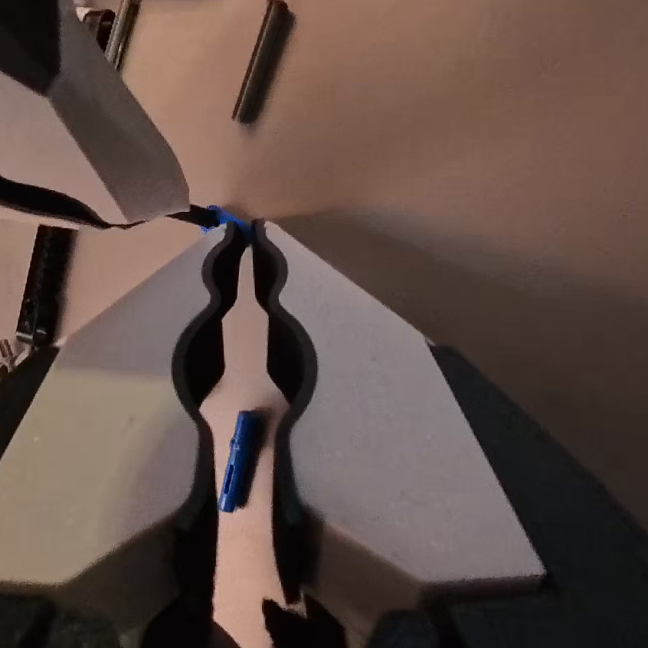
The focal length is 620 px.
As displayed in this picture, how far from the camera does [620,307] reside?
0.397ft

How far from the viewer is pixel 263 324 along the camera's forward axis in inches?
5.95

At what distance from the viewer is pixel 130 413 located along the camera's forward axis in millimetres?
81

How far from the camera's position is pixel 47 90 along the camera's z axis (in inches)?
2.96

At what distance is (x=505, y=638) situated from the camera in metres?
0.06

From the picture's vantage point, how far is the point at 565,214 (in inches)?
4.95
